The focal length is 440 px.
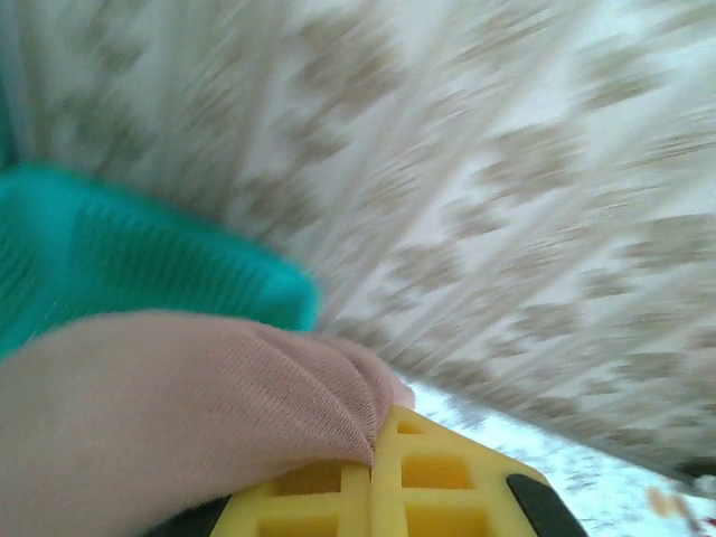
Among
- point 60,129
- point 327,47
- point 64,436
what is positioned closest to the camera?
point 64,436

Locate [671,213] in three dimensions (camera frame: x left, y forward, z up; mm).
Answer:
(-225, 313, 41)

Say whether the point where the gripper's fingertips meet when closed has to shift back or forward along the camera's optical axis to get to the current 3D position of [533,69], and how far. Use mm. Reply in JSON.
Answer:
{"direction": "forward", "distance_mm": 158}

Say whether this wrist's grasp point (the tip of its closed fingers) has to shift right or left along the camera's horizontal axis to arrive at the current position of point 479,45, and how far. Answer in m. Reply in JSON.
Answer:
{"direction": "right", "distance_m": 0.065}

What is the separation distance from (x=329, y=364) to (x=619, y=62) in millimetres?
260

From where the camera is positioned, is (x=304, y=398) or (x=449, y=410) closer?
(x=304, y=398)

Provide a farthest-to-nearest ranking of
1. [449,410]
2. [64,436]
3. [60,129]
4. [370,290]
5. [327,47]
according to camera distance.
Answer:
1. [449,410]
2. [370,290]
3. [60,129]
4. [327,47]
5. [64,436]

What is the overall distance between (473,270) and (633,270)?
131 millimetres

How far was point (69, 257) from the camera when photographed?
0.386 m

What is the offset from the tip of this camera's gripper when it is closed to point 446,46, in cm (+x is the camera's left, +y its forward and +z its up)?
(-4.7, 15.5, 16.3)

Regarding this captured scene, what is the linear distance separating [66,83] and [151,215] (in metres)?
0.110

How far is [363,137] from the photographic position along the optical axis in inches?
11.88

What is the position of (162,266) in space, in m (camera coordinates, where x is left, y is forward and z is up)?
(0.181, 0.395, 0.002)

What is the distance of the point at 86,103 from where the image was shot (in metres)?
0.311

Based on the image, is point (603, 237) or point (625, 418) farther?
point (625, 418)

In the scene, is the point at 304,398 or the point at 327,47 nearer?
the point at 304,398

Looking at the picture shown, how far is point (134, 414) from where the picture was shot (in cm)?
6.3

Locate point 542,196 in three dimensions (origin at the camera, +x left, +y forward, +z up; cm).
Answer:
(-13.2, 31.8, 5.3)

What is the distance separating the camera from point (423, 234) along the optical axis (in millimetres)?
364

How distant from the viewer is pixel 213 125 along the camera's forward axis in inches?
12.26

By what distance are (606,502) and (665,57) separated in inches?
20.98

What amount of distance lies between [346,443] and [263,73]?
265 millimetres

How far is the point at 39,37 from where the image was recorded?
278 mm

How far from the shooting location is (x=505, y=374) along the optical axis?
1.695 feet

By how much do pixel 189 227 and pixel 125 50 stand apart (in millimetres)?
143

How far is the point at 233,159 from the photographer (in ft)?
1.089

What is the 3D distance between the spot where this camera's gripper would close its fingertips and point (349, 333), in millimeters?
405
